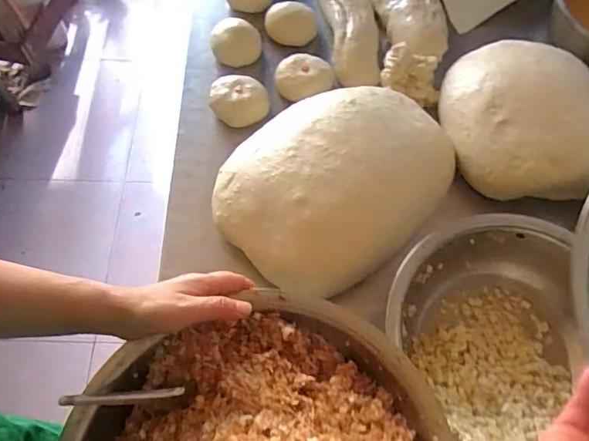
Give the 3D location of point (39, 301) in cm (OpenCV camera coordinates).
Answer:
(-22.0, 7.0, 43.3)

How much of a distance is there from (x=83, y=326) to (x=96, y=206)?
1279 millimetres

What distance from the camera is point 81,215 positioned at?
5.366ft

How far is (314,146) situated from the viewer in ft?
1.92

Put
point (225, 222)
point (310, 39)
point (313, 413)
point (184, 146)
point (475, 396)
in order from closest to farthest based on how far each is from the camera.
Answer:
point (313, 413)
point (475, 396)
point (225, 222)
point (184, 146)
point (310, 39)

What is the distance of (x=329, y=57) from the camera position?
777 millimetres

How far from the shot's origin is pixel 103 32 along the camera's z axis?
201.5cm

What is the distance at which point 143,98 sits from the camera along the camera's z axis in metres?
1.86

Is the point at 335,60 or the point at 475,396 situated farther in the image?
the point at 335,60

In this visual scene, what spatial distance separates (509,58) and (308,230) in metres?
0.37

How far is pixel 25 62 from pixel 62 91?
0.17m

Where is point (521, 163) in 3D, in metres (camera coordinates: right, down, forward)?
(0.276, -0.070, 0.608)

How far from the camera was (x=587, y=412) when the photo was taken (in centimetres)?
36.1

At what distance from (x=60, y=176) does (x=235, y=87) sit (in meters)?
1.14

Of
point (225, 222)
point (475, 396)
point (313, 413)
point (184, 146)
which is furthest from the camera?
point (184, 146)

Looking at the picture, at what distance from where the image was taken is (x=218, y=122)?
0.71m

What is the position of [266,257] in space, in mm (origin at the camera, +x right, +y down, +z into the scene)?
(-33, 44, 589)

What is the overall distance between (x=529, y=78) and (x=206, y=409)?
21.66 inches

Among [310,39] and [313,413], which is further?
[310,39]

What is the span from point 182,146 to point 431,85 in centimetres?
36.9

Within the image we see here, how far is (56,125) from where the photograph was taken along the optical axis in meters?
1.78

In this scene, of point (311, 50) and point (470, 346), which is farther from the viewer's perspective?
point (311, 50)

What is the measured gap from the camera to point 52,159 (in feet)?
5.70
